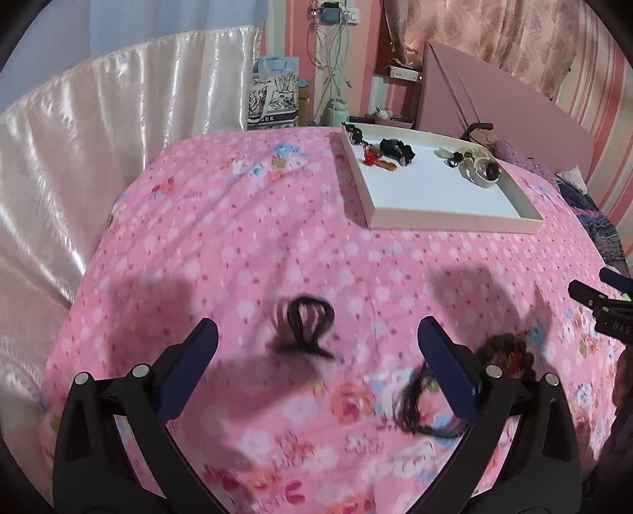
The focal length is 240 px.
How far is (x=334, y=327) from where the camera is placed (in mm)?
204

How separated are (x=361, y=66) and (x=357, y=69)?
0.091ft

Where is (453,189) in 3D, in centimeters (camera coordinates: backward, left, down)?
(-34.7, -22.7, -10.5)

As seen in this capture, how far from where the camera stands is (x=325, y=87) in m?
1.033

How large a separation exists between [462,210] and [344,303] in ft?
0.787

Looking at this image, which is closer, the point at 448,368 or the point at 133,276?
the point at 448,368

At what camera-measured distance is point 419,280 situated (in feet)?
0.785

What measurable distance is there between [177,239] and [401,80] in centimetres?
129.9

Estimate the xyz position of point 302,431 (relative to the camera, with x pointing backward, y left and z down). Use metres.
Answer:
(-0.148, 0.010, 0.135)

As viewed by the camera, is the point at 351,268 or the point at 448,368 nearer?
the point at 448,368

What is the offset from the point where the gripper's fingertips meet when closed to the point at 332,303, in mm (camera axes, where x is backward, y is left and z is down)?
(-89, -15, 11)

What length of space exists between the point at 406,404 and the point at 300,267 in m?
0.162

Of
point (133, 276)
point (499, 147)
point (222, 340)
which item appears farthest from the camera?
point (499, 147)

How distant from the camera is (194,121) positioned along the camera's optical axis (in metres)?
0.502

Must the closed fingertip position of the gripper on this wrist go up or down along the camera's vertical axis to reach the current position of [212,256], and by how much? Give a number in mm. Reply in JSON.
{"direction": "up", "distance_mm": 31}

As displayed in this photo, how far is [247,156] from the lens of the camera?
13.96 inches

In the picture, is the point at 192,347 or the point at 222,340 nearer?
the point at 192,347

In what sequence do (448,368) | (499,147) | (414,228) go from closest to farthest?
(448,368), (414,228), (499,147)

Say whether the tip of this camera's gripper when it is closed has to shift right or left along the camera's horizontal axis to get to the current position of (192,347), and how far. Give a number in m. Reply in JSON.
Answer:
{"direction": "left", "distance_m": 0.048}

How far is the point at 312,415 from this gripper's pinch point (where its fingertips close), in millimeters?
93

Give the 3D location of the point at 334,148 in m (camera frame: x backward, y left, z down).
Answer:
(-0.395, -0.033, -0.181)

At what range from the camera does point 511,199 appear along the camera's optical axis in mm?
349

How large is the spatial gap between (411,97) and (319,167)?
1.123m

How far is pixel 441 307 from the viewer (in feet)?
0.721

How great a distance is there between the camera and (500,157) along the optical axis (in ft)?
2.853

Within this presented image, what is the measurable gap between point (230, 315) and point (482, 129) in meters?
1.461

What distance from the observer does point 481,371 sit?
62 mm
